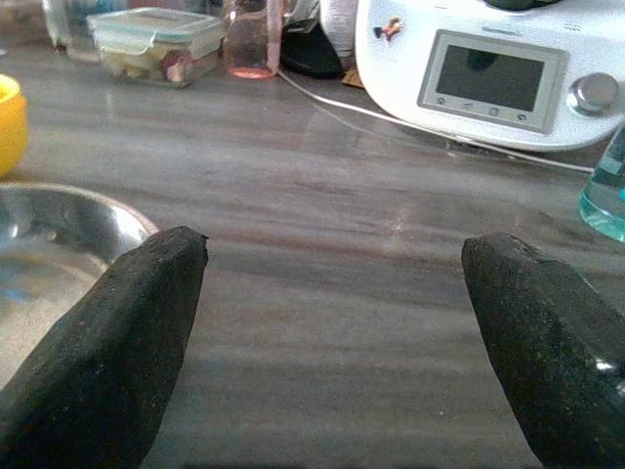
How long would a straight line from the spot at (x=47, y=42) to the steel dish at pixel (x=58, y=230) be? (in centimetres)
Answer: Around 48.5 centimeters.
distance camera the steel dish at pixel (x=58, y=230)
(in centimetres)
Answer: That's 18.8 centimeters.
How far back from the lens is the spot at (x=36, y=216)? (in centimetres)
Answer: It's 18.8 centimeters away.
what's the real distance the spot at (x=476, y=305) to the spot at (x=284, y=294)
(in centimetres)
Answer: That's roughly 11.6 centimeters.
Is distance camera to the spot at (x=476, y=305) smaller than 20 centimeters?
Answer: Yes.
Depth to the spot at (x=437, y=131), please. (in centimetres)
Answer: About 39.4 centimeters from the camera.
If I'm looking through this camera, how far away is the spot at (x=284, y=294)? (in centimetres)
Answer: It's roughly 19.7 centimeters from the lens.
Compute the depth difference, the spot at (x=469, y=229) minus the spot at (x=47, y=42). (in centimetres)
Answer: Close to -26.0 centimeters.
